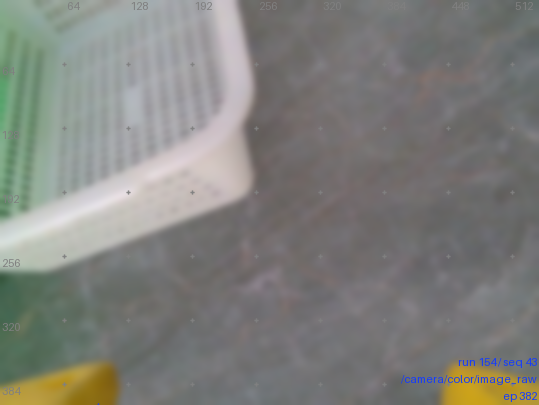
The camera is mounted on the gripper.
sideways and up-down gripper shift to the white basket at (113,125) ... Left by 15.1 centimeters, up by 0.3 centimeters.
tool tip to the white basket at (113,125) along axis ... 29.5 centimeters.
